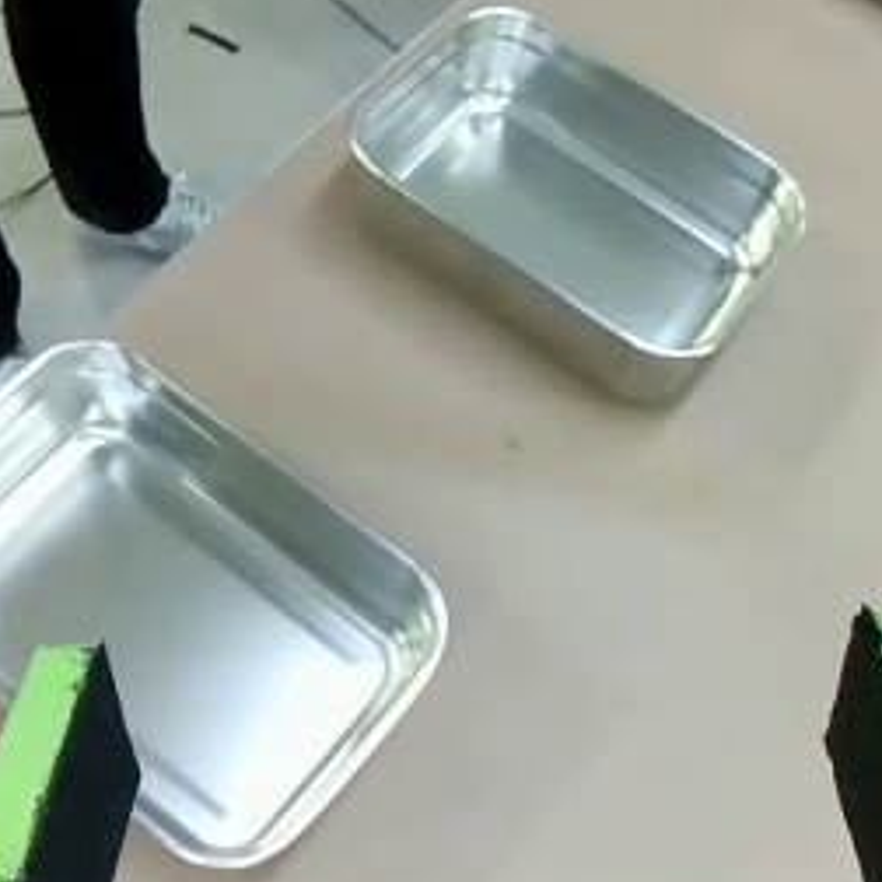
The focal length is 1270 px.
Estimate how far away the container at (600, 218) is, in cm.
57.8
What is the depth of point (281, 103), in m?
1.823
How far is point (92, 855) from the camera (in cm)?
11.9
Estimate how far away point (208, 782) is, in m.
0.435
